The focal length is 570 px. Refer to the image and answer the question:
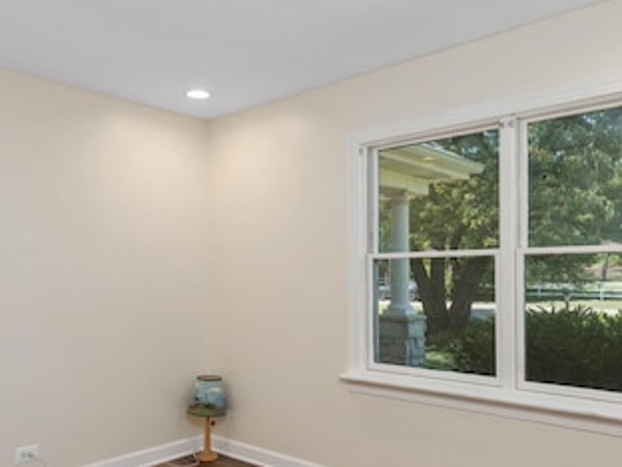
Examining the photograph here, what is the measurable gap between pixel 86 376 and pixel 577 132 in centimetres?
327

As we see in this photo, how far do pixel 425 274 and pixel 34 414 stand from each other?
259 cm

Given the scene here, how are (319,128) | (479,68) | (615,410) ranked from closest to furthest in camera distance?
(615,410)
(479,68)
(319,128)

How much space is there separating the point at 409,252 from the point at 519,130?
3.08ft

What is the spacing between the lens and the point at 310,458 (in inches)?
148

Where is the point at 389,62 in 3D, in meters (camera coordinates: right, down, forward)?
(0.46, -1.01, 3.55)

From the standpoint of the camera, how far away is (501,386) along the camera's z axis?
3067 millimetres

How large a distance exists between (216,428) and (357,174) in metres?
2.29

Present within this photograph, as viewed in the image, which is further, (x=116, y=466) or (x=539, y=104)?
(x=116, y=466)

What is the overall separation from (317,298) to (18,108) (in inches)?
88.0

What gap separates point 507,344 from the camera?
120 inches

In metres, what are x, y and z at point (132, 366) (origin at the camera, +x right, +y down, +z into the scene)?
(-1.29, 0.96, 3.97)

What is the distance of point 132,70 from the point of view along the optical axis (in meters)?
3.55

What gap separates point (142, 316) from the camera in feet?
13.3

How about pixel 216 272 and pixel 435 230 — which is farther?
pixel 216 272

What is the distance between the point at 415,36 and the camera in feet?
10.4

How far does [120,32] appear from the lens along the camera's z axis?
3019 millimetres

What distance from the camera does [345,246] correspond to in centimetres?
371

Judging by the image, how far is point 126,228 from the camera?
402 centimetres

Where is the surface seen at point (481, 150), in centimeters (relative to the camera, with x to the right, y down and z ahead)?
(95, -45, 329)

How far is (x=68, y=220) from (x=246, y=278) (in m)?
1.32

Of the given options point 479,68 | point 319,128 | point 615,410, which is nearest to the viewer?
point 615,410
